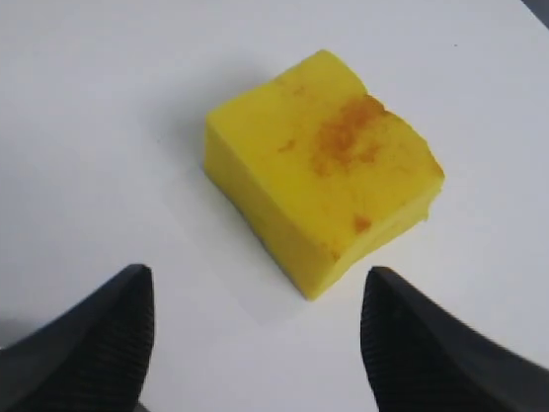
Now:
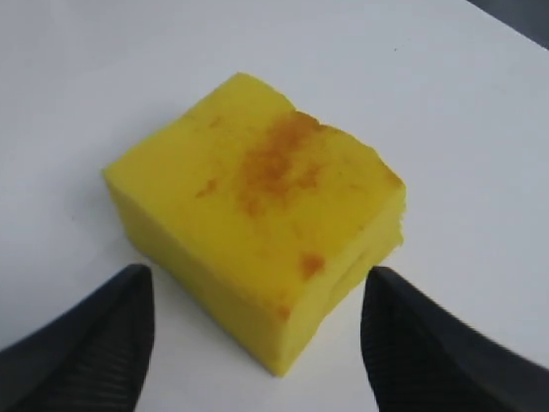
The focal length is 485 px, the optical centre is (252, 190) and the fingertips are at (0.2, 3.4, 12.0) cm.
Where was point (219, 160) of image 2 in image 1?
[299, 125]
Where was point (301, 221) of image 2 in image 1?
[357, 188]
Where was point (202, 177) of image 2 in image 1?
[284, 136]
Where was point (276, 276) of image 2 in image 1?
[332, 227]
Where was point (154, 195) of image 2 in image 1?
[245, 143]
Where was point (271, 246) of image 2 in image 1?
[331, 203]
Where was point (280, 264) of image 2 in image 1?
[337, 218]
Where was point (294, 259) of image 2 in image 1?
[348, 217]
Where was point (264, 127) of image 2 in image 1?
[338, 104]
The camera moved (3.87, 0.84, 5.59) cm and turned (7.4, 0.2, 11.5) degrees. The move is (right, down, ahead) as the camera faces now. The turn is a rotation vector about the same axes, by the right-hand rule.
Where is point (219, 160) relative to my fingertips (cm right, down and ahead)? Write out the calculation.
Match in image 1: (299, 125)
Lens distortion: small
Without the rotation = (299, 125) rotated by (-7.4, -0.2, -11.5) degrees = (289, 180)
Parallax in x = 289 - 219 = 70 px
Pixels from centre = 289 - 252 = 37 px
Depth = (focal length · move right - pixels from centre · move ahead) / parallax = (485 · 3.87 - 37 · 5.59) / 70 = (1876.95 - 206.83) / 70 = 1670.12 / 70 = 23.9 cm
Right of the camera = (x - centre x) · depth / focal length = (219 - 252) · 23.9 / 485 = -1.6 cm
Down from the camera = (y - centre y) · depth / focal length = (160 - 190) · 23.9 / 485 = -1.5 cm
From the fingertips = (right, down, depth) - fingertips = (-1.6, -1.5, 23.9) - (0.2, 3.4, 12.0) = (-1.8, -4.9, 11.9) cm
Would closing now pinch that exact spot? no
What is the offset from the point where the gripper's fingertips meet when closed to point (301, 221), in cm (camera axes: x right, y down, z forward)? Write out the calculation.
Match in image 1: (357, 188)
Lens distortion: small
Without the rotation = (357, 188) rotated by (-7.4, -0.2, -11.5) degrees = (360, 230)
Parallax in x = 360 - 301 = 59 px
Pixels from centre = 360 - 252 = 108 px
Depth = (focal length · move right - pixels from centre · move ahead) / parallax = (485 · 3.87 - 108 · 5.59) / 59 = (1876.95 - 603.72) / 59 = 1273.23 / 59 = 21.6 cm
Right of the camera = (x - centre x) · depth / focal length = (301 - 252) · 21.6 / 485 = 2.2 cm
Down from the camera = (y - centre y) · depth / focal length = (221 - 190) · 21.6 / 485 = 1.4 cm
From the fingertips = (right, down, depth) - fingertips = (2.2, 1.4, 21.6) - (0.2, 3.4, 12.0) = (2.0, -2.0, 9.6) cm
Would closing now pinch that exact spot? no
